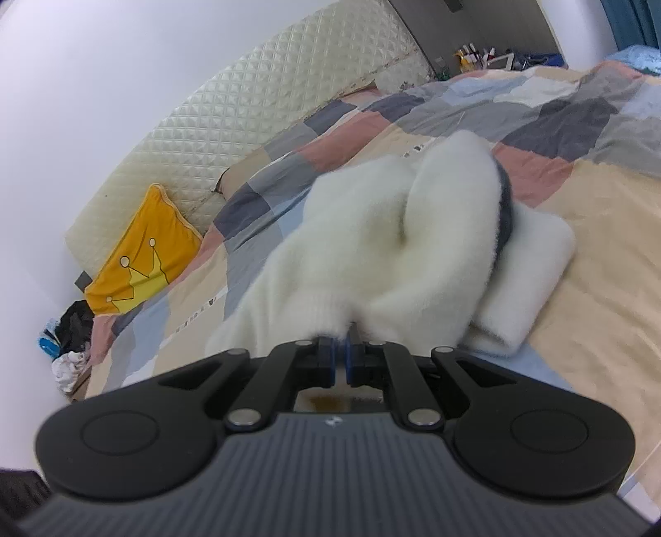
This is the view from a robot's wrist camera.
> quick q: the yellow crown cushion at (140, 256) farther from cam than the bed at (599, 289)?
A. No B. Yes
B
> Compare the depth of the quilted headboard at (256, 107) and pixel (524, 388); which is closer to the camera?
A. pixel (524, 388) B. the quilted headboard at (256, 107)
A
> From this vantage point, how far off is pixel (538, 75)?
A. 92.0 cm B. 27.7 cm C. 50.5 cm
C
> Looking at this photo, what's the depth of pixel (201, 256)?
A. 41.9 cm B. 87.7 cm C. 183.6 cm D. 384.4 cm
B
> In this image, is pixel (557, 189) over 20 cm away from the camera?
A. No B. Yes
B
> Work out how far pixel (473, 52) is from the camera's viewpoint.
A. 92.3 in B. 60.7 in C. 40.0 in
C
